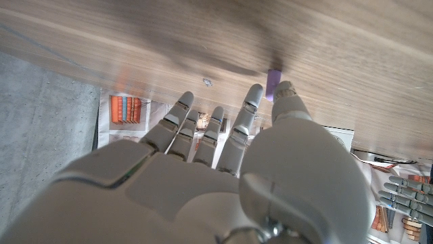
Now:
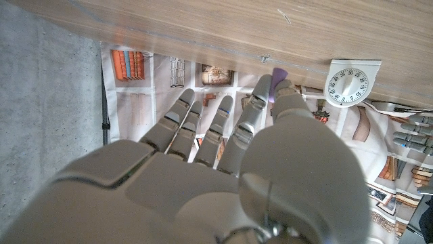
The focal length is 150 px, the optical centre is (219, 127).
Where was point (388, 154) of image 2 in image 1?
[377, 203]
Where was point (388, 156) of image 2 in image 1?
[377, 206]
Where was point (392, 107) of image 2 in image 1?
[372, 157]
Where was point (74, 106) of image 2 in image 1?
[63, 148]
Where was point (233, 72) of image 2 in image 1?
[225, 119]
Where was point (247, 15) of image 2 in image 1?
[238, 95]
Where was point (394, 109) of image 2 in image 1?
[374, 159]
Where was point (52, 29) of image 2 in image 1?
[57, 79]
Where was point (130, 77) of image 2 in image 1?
[126, 120]
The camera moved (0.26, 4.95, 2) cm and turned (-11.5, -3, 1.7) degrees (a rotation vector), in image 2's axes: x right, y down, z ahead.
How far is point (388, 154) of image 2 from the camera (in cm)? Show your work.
Match in image 1: (377, 203)
Lens distortion: small, but non-square pixels can throw off triangulation
Depth by eye ≈ 69.3 cm
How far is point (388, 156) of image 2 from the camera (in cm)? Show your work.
Match in image 1: (377, 206)
Lens distortion: small, but non-square pixels can throw off triangulation
Depth by eye ≈ 69.5 cm
